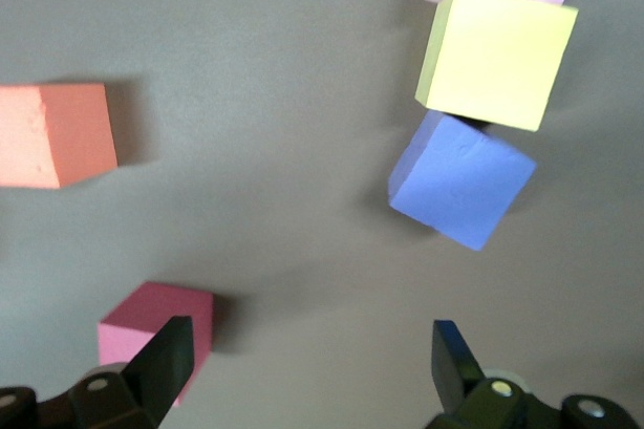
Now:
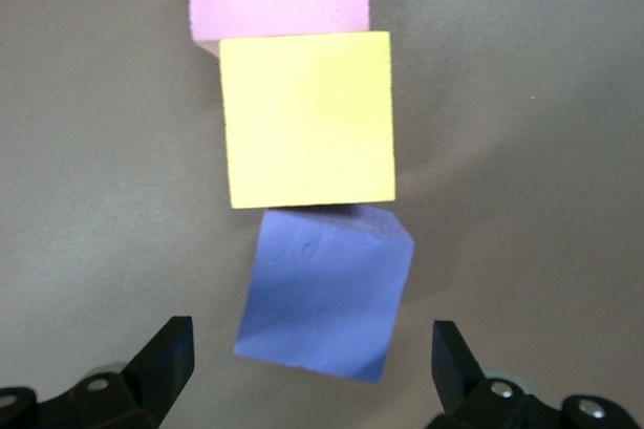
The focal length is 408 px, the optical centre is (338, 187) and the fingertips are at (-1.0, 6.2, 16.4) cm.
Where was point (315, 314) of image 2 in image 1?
[453, 194]
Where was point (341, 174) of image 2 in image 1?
[507, 103]
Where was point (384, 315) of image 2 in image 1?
[498, 208]
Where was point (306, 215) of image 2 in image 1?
[469, 126]
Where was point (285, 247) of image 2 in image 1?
[449, 143]
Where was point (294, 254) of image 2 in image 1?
[452, 150]
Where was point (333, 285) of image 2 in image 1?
[471, 178]
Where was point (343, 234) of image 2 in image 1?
[490, 145]
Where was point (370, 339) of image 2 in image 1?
[483, 221]
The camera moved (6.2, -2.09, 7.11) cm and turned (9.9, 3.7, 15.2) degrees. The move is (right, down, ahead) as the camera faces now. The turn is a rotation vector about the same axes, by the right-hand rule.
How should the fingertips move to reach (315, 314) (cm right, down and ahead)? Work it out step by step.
In image 1: (453, 194)
Lens distortion: small
Without the rotation = (453, 194) rotated by (-9.9, -3.7, -15.2) degrees = (434, 237)
Parallax in x = 434 - 315 = 119 px
Pixels from centre = 434 - 338 = 96 px
Depth = (focal length * move right - pixels from centre * move ahead) / parallax = (408 * 6.2 - 96 * 7.11) / 119 = (2529.6 - 682.56) / 119 = 1847.04 / 119 = 15.5 cm
Right of the camera = (x - centre x) * depth / focal length = (315 - 338) * 15.5 / 408 = -0.9 cm
Down from the camera = (y - centre y) * depth / focal length = (314 - 187) * 15.5 / 408 = 4.8 cm
From the fingertips = (right, down, depth) - fingertips = (-0.9, 4.8, 15.5) - (-1.0, 6.2, 16.4) = (0.1, -1.4, -0.9) cm
Between the fingers? maybe
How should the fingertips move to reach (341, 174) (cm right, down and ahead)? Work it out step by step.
In image 1: (507, 103)
Lens distortion: small
Without the rotation = (507, 103) rotated by (-9.9, -3.7, -15.2) degrees = (456, 139)
Parallax in x = 456 - 341 = 115 px
Pixels from centre = 456 - 338 = 118 px
Depth = (focal length * move right - pixels from centre * move ahead) / parallax = (408 * 6.2 - 118 * 7.11) / 115 = (2529.6 - 838.98) / 115 = 1690.62 / 115 = 14.7 cm
Right of the camera = (x - centre x) * depth / focal length = (341 - 338) * 14.7 / 408 = 0.1 cm
Down from the camera = (y - centre y) * depth / focal length = (174 - 187) * 14.7 / 408 = -0.5 cm
From the fingertips = (right, down, depth) - fingertips = (0.1, -0.5, 14.7) - (-1.0, 6.2, 16.4) = (1.1, -6.7, -1.7) cm
Between the fingers? no
